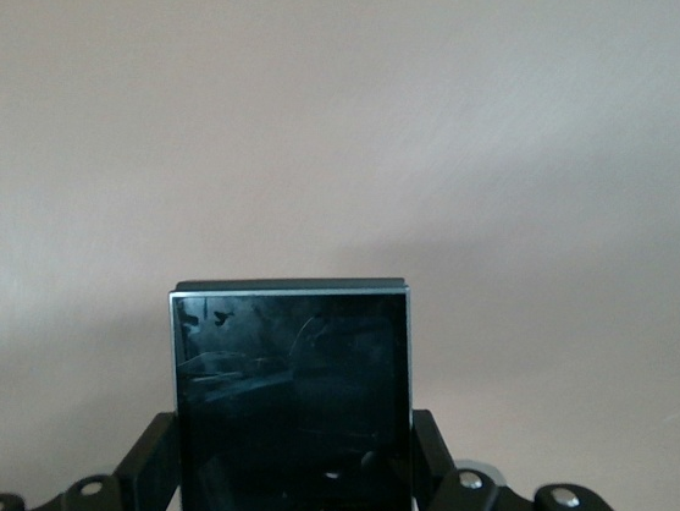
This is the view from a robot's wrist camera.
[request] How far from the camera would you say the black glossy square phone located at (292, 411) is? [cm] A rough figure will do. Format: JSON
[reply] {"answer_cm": 14}
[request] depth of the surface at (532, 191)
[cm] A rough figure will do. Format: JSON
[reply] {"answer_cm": 27}
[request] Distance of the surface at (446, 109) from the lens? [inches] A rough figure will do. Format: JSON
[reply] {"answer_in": 10}
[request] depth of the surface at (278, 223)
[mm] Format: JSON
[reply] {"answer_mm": 258}
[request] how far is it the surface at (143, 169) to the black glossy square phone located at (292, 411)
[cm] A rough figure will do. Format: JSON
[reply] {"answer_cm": 17}
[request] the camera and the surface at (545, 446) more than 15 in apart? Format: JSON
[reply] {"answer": false}
